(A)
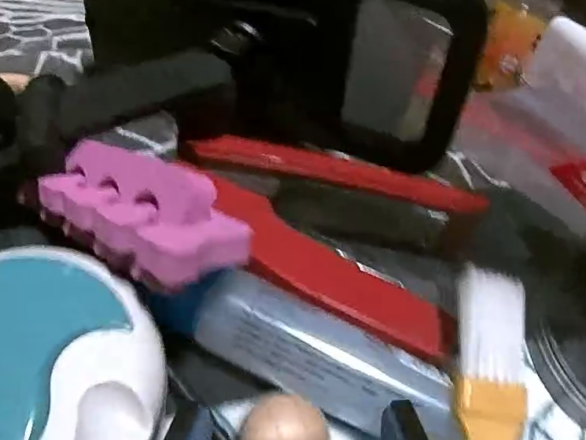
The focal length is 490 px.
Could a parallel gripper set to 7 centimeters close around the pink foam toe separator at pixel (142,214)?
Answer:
yes
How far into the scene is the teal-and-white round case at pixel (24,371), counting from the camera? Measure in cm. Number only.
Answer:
10.4
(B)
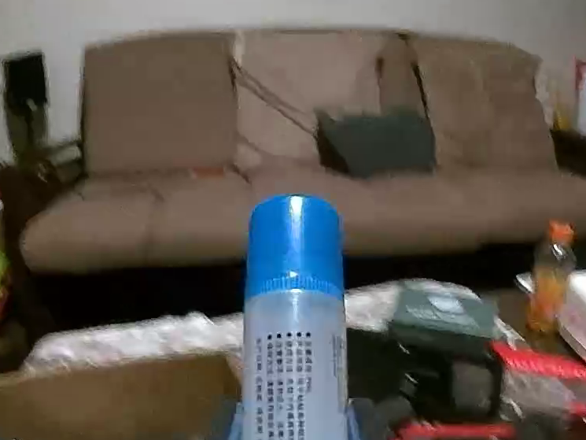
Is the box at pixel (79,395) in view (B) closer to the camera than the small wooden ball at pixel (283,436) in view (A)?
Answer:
no
